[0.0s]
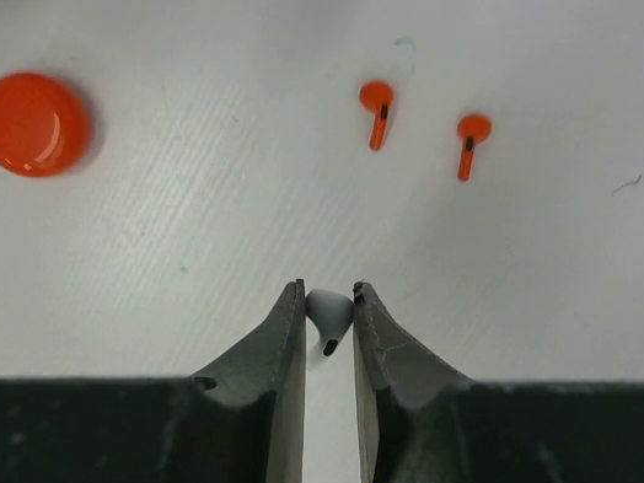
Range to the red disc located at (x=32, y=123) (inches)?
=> 8.7 in
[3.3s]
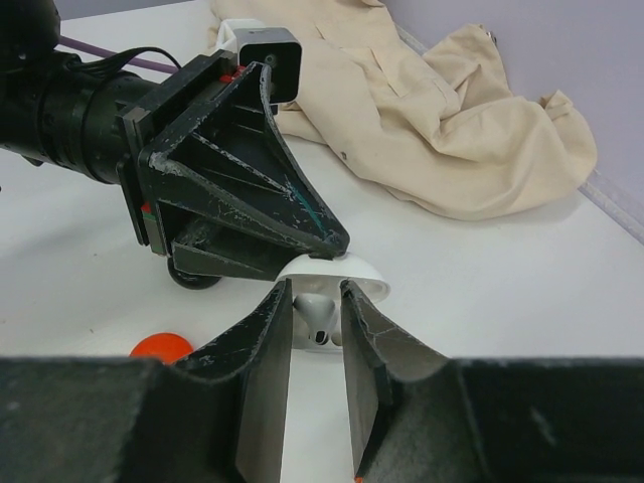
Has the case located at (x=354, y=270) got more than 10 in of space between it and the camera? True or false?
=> False
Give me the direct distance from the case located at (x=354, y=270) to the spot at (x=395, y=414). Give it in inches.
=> 4.0 in
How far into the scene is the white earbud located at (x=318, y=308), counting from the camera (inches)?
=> 6.1 in
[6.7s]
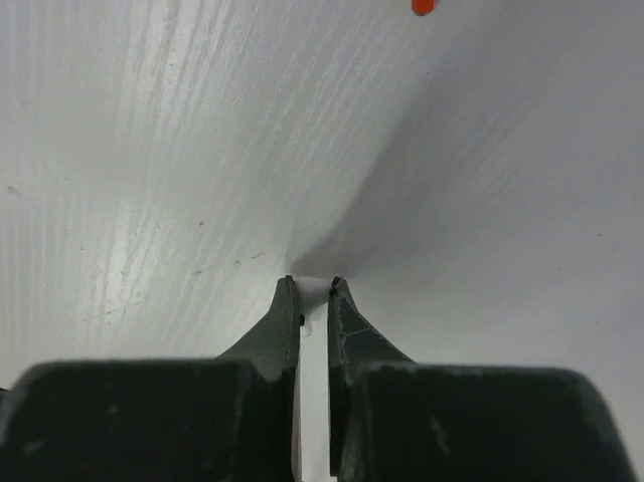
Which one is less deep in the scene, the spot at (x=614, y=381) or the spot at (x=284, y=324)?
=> The spot at (x=284, y=324)
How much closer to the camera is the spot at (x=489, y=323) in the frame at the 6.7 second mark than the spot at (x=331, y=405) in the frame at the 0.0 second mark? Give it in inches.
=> 3.8 in
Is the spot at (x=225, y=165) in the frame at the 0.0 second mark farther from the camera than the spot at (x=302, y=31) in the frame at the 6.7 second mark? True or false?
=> True
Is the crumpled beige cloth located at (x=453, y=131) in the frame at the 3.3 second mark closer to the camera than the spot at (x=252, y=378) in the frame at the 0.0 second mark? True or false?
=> False
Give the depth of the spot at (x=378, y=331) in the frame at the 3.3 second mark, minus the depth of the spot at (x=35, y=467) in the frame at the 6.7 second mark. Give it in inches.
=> 2.5 in
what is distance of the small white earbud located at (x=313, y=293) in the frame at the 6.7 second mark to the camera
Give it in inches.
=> 4.9 in
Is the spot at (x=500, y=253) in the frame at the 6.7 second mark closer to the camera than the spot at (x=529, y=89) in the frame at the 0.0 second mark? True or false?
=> True
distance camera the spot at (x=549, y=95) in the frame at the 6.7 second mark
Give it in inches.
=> 4.3 in
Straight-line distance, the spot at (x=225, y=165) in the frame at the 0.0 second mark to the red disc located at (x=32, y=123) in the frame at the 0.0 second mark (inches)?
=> 3.5 in
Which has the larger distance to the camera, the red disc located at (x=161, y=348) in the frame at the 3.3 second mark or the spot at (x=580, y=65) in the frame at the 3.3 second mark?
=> The spot at (x=580, y=65) in the frame at the 3.3 second mark
